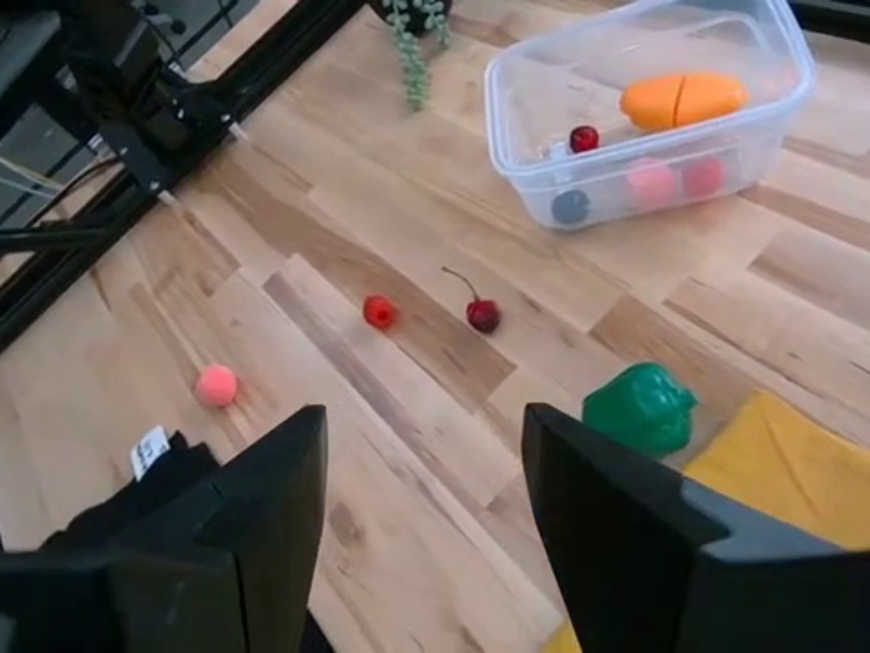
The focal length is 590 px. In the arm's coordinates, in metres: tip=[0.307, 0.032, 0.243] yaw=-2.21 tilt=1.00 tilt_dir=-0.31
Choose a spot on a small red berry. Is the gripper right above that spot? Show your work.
Small red berry: at (586, 135)
Going straight down, the gripper lands at: (616, 601)
Offset right in the image ≈ 0.044 m, after correcting for the viewing angle (in raw pixels, the point is left of the landing spot)
Offset up in the image ≈ 0.303 m
Image right, in the arm's axes = (cos(yaw), sin(yaw)) = (cos(-2.21), sin(-2.21)) = (-0.597, -0.803)
Image up, in the arm's axes = (-sin(yaw), cos(yaw)) = (0.803, -0.597)
Move = offset right · image right + offset up · image up = 0.044 · (-0.597, -0.803) + 0.303 · (0.803, -0.597) = (0.217, -0.216) m
Goal = tip + move = (0.307, 0.032) + (0.217, -0.216) = (0.524, -0.184) m
Distance to move = √(0.217² + (-0.216)²) = 0.306 m
Lined up (within 0.02 m)? 0.306 ≥ 0.02, so no
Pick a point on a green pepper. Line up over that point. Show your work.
Green pepper: at (638, 409)
Going straight down, the gripper lands at: (616, 601)
Offset right in the image ≈ 0.033 m
Offset up in the image ≈ 0.084 m
Image right, in the arm's axes = (cos(yaw), sin(yaw)) = (cos(-2.21), sin(-2.21)) = (-0.597, -0.803)
Image up, in the arm's axes = (-sin(yaw), cos(yaw)) = (0.803, -0.597)
Move = offset right · image right + offset up · image up = 0.033 · (-0.597, -0.803) + 0.084 · (0.803, -0.597) = (0.048, -0.077) m
Goal = tip + move = (0.307, 0.032) + (0.048, -0.077) = (0.355, -0.045) m
Distance to move = √(0.048² + (-0.077)²) = 0.091 m
Lined up to begin with (within 0.02 m)? 0.091 ≥ 0.02, so no
